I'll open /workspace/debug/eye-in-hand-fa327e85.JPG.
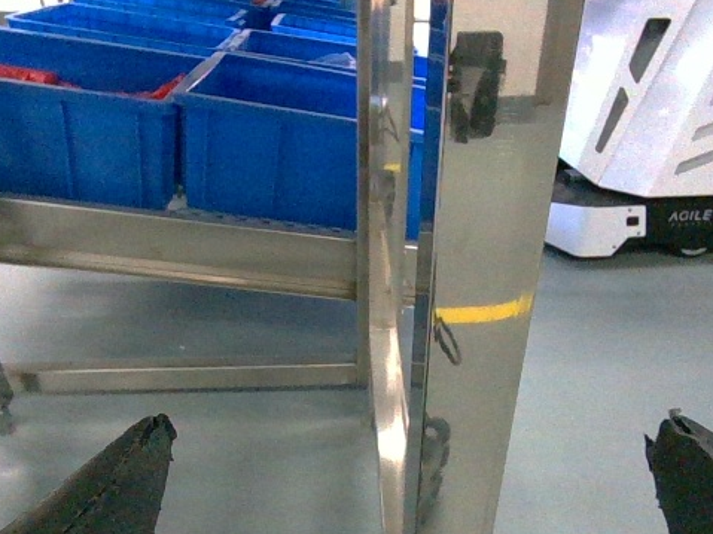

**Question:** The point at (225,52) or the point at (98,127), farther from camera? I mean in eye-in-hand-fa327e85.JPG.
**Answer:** point at (225,52)

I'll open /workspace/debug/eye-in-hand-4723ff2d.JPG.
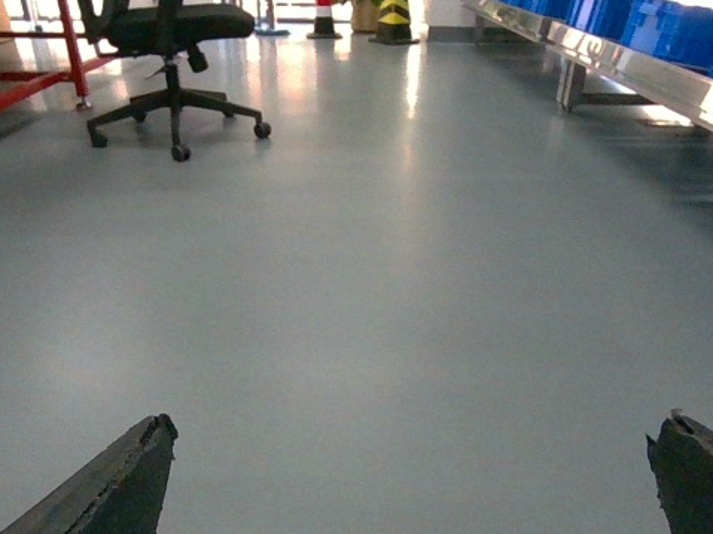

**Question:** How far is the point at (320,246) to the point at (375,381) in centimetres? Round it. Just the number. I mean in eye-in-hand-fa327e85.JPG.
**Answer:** 24

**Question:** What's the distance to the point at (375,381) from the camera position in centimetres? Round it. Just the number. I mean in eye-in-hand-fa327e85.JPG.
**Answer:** 73

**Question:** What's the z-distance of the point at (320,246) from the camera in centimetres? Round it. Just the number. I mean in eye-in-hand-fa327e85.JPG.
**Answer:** 88

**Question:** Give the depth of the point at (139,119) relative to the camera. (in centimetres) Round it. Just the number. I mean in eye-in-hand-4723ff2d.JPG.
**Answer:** 250

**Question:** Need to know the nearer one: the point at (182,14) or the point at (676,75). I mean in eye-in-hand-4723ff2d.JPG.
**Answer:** point at (676,75)

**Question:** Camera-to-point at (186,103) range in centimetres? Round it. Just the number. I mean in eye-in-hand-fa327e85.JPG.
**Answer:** 82

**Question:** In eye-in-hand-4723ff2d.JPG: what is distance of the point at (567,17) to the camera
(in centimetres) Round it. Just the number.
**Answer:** 238

